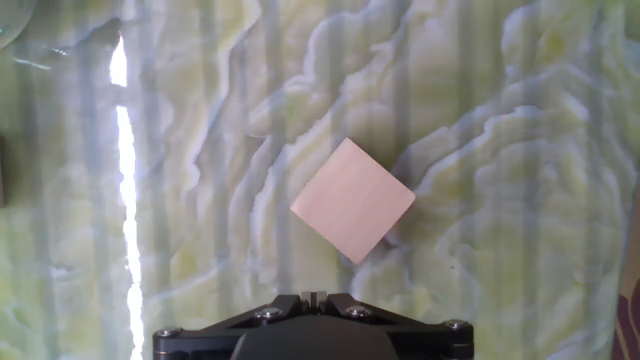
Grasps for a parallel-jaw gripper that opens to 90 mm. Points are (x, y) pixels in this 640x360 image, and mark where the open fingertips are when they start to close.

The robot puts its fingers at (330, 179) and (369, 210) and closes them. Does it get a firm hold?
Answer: No

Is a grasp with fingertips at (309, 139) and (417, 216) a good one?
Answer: Yes

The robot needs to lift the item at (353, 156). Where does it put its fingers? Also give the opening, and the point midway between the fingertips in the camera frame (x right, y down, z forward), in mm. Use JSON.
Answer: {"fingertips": [[304, 156], [395, 232]], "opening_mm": 72, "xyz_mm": [16, 12, 273]}

